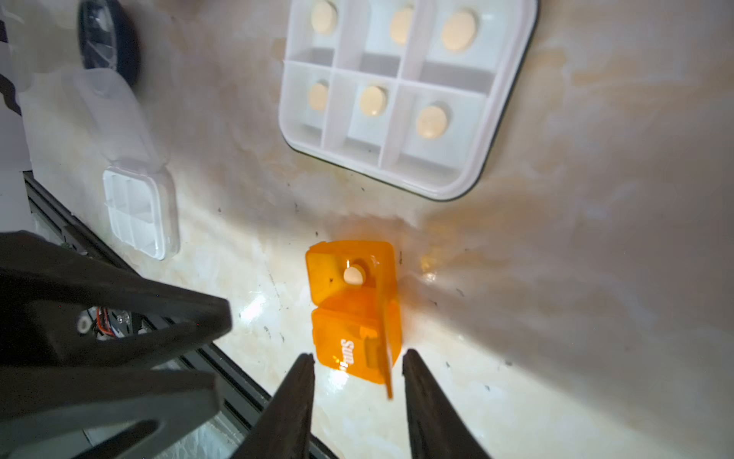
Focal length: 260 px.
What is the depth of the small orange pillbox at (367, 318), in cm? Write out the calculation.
Real size: about 4.3 cm
Edge pixels: (312, 324), (400, 316)
Apparent size = sqrt((400 - 312)^2 + (324 - 316)^2) = 88 px
Depth = focal length * real size / apparent size = 260 * 4.3 / 88 = 12.7 cm
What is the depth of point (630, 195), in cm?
8.3
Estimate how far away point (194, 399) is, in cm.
7.9
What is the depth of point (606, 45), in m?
0.079
